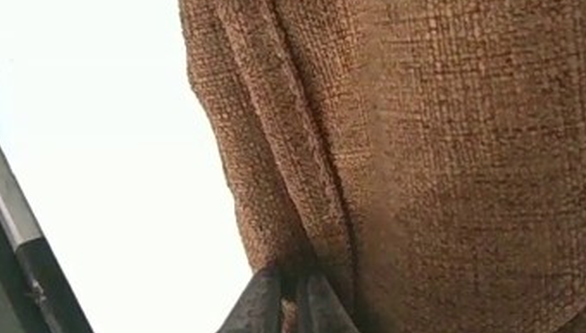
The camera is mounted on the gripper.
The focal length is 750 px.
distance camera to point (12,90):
268 mm
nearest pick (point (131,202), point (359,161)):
point (359,161)
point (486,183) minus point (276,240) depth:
-33 mm
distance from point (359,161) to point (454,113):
23 mm
